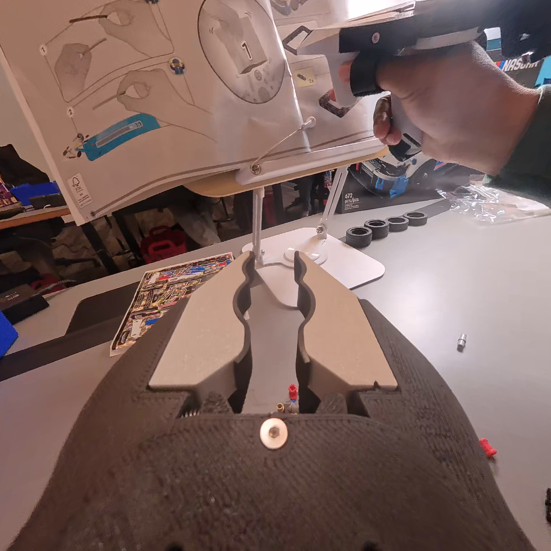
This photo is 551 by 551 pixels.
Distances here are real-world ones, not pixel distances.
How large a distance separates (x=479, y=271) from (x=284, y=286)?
0.259 meters

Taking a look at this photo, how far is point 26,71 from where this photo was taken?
194 mm

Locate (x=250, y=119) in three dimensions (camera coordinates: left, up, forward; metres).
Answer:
(0.024, 0.148, 0.219)

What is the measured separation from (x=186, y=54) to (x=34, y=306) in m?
0.406

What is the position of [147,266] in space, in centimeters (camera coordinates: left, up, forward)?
(24.7, 1.7, 44.4)

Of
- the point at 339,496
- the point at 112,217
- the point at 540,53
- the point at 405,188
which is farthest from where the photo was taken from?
the point at 112,217

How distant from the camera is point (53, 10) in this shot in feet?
0.596

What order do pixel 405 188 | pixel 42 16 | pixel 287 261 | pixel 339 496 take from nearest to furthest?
1. pixel 339 496
2. pixel 42 16
3. pixel 287 261
4. pixel 405 188

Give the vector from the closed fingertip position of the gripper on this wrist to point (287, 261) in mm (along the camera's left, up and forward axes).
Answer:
(-20, 9, 227)

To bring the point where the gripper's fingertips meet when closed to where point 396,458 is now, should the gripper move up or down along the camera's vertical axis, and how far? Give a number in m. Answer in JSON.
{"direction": "down", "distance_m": 0.051}

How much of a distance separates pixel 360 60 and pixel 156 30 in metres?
0.166

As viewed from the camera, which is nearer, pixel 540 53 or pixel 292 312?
pixel 540 53

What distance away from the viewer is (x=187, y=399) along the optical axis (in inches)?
2.37

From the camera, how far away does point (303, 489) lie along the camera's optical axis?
1.67 inches

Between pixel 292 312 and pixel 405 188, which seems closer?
pixel 292 312

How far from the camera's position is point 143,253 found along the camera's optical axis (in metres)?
1.688

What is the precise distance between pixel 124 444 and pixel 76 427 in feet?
0.045

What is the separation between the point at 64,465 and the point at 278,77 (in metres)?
0.301

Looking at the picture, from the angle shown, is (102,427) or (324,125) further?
(324,125)

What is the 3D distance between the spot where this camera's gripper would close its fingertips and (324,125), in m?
0.199

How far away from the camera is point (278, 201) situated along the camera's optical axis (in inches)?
83.83

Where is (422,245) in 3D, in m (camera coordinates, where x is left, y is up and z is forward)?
(-0.243, 0.049, 0.383)

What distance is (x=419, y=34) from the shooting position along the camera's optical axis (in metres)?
0.157

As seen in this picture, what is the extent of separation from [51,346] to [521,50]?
0.519m

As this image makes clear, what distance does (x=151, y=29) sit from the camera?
0.185 meters

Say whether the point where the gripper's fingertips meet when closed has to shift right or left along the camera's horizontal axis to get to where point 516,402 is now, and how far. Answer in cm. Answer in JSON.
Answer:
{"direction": "right", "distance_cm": 18.0}

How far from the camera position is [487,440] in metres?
0.152
